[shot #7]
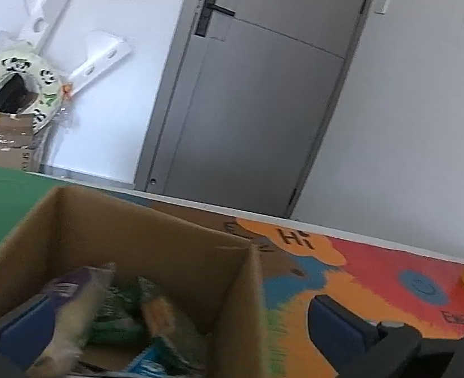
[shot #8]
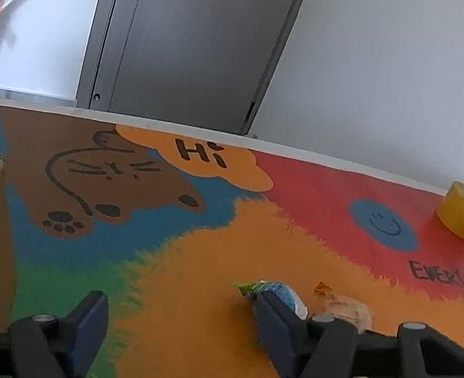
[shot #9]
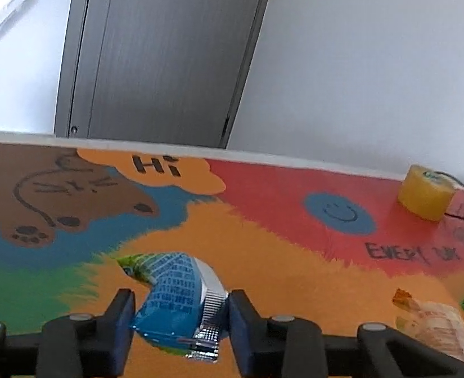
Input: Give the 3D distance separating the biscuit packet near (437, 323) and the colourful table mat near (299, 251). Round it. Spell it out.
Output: Nineteen centimetres.
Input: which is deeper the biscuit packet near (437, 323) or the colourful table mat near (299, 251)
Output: The colourful table mat.
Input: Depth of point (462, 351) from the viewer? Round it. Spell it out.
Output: Nineteen centimetres.
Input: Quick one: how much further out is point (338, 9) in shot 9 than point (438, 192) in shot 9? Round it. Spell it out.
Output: Eighty-four centimetres.
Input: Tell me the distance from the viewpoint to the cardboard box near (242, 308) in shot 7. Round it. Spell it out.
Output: Twenty-seven centimetres.
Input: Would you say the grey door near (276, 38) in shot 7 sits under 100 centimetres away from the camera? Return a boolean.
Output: False
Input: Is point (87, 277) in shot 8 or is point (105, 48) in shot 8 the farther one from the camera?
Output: Point (105, 48) in shot 8.
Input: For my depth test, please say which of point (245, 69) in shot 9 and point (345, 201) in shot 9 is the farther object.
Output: Point (245, 69) in shot 9.
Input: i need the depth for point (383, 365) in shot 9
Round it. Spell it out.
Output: Eight centimetres.
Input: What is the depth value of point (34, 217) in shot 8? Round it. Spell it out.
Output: Twenty-seven centimetres.
